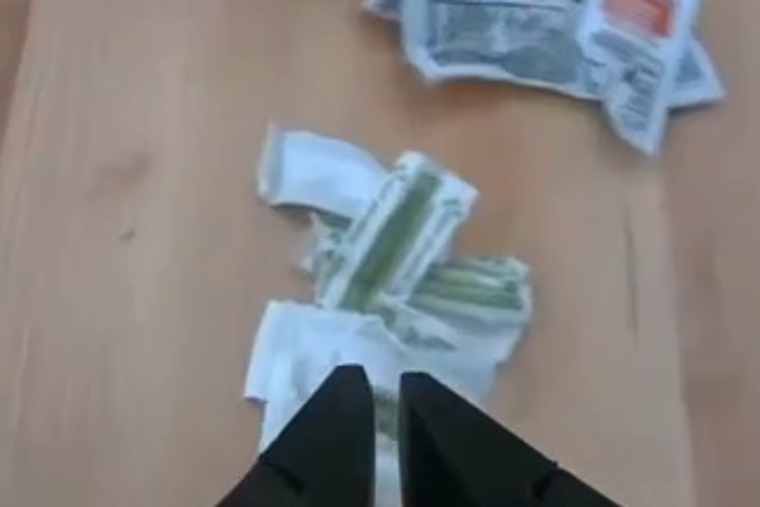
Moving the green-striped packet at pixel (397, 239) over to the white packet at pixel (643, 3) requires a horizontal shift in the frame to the right.
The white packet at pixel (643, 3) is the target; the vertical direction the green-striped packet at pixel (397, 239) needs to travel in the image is up.
